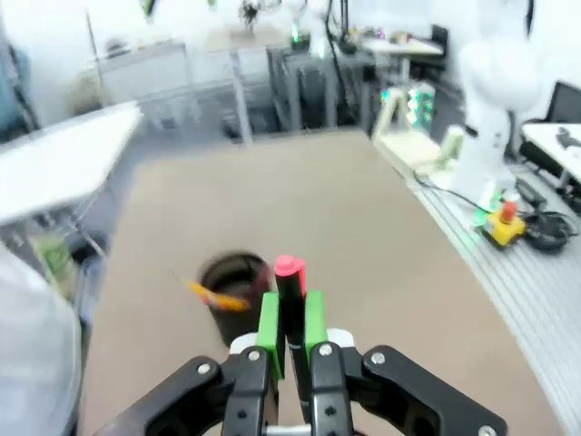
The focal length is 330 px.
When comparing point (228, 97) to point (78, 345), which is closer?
point (78, 345)

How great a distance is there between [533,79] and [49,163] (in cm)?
139.1

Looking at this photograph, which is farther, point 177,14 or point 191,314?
point 177,14

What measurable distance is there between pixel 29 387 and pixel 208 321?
0.329m

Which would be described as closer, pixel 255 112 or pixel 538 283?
pixel 538 283

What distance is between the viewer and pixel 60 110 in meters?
3.341

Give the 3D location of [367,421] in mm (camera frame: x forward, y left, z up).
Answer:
(319, -84, -220)

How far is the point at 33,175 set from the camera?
2.834ft

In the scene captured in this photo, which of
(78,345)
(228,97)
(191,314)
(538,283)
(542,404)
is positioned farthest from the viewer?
(228,97)

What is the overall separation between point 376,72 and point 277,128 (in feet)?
3.154

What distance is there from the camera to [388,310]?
1.422 ft

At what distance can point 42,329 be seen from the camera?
42.1 cm

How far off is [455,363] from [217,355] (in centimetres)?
30.7

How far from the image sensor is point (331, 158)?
0.744 m

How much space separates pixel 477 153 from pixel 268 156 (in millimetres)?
506

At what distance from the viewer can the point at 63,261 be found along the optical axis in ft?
4.721

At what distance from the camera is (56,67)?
2.981 meters

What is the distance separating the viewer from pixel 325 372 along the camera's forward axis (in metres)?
0.094

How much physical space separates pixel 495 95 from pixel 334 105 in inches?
76.94

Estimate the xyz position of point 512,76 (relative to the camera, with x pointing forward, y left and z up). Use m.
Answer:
(0.506, -0.440, 0.296)

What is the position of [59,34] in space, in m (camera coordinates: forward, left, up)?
(2.737, 2.784, 2.270)

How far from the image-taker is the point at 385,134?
50.65 inches

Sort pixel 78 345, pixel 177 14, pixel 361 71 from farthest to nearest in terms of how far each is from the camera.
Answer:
pixel 177 14 → pixel 361 71 → pixel 78 345
